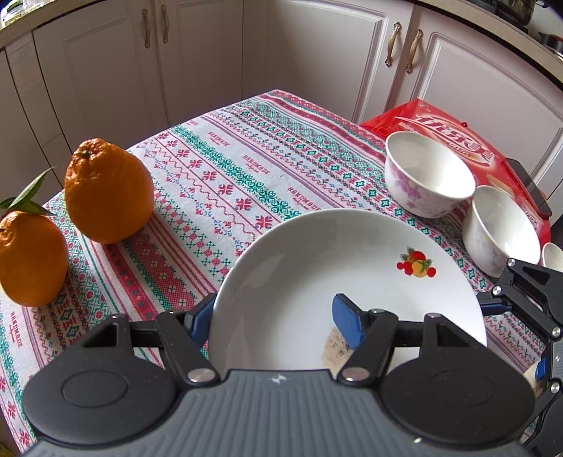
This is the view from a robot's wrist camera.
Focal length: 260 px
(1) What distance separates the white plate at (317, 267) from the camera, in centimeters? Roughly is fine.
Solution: 17 cm.
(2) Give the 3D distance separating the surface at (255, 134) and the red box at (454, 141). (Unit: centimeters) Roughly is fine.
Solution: 39 cm.
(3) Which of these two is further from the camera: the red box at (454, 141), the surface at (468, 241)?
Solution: The red box at (454, 141).
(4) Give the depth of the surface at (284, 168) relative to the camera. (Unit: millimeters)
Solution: 284 mm.
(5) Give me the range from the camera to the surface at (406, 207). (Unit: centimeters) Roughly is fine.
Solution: 25 cm.
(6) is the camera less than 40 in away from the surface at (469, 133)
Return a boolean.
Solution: True
